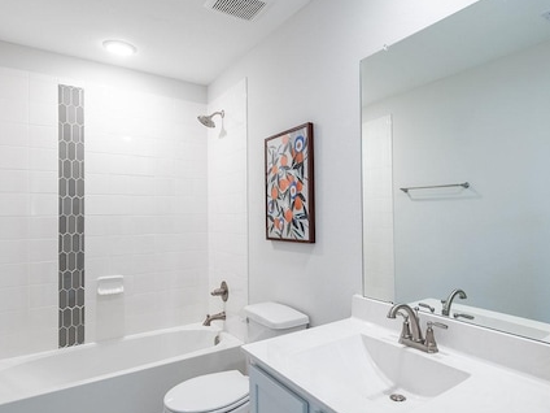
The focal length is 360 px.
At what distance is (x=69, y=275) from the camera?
2841 millimetres

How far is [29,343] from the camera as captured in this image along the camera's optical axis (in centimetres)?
273

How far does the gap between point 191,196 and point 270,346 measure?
214 cm

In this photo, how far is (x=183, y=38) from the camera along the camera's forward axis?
2.50 meters

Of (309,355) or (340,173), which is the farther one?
(340,173)

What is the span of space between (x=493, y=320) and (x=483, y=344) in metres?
0.09

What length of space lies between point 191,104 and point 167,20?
105 cm

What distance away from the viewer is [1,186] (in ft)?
8.81

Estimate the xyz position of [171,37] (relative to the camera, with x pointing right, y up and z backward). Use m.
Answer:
(-0.64, 1.10, -2.50)

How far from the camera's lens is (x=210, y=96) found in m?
3.29

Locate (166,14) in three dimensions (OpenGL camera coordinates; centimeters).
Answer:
(-60, 110, -223)

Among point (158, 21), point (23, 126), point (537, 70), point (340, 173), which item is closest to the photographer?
point (537, 70)

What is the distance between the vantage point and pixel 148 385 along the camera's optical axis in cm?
240

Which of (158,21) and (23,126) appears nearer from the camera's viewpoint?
(158,21)

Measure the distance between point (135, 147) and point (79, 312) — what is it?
1285mm

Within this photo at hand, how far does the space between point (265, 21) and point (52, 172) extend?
1.82m

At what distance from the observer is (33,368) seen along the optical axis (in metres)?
2.65

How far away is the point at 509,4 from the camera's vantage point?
3.46 feet

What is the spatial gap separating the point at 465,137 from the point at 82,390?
2.43 meters

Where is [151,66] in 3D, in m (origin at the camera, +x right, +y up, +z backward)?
(-0.93, 1.08, -3.00)

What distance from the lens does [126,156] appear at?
3033 mm

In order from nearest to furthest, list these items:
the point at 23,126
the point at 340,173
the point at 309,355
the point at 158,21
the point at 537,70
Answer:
the point at 537,70
the point at 309,355
the point at 340,173
the point at 158,21
the point at 23,126
